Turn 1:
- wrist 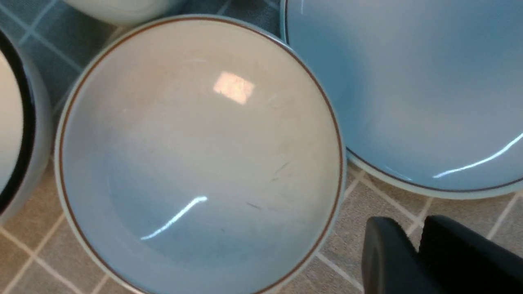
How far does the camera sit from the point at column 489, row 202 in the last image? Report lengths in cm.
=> 20.6 cm
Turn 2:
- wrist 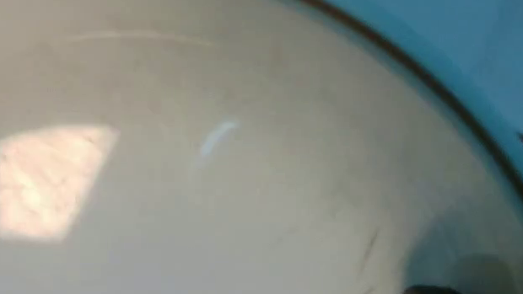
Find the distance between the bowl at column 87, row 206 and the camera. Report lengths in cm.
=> 12.5 cm
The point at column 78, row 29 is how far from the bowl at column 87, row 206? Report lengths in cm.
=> 3.1 cm
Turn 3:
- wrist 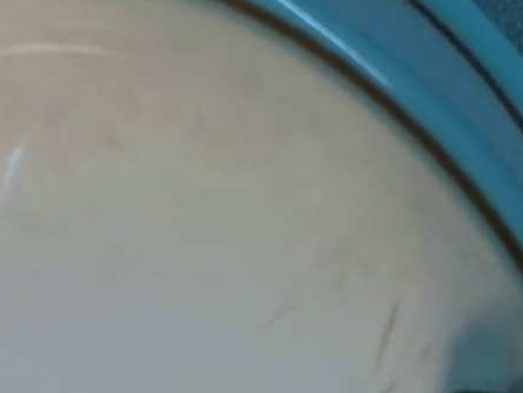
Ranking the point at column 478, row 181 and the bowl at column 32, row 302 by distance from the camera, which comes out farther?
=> the bowl at column 32, row 302
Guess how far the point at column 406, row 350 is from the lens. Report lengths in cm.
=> 12.7 cm
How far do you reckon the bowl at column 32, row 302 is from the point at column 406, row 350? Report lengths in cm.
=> 4.9 cm
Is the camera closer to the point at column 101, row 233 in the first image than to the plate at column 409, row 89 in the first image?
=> yep
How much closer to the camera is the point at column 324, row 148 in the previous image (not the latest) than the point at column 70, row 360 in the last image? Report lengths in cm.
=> 2.3 cm
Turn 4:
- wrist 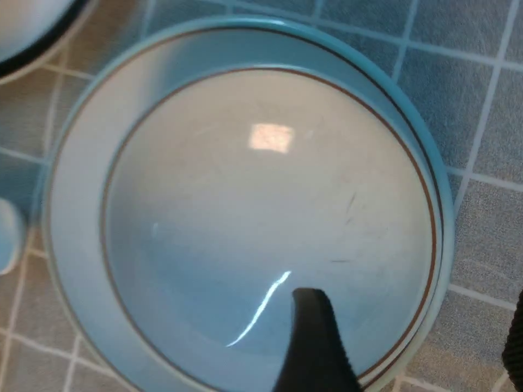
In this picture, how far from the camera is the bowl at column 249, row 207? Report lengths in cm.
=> 22.3 cm
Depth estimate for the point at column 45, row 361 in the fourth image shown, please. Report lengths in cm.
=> 24.9 cm
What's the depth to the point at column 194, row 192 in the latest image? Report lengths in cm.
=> 22.5 cm
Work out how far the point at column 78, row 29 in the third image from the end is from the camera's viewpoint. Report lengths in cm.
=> 11.2 cm
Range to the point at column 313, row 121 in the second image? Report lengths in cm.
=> 11.6 cm
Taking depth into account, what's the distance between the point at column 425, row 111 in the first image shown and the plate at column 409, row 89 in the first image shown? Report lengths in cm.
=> 1.5 cm
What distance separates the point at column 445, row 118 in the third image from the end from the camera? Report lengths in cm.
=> 10.5 cm
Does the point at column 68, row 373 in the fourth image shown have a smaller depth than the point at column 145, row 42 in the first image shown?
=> nope
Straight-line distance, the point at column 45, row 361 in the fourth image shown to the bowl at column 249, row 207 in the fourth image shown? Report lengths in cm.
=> 13.6 cm
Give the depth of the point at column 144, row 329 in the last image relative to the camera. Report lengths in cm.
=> 19.0 cm
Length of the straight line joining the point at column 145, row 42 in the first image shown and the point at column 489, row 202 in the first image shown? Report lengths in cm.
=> 19.9 cm
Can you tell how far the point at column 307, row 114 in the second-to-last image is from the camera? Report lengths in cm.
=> 12.1 cm
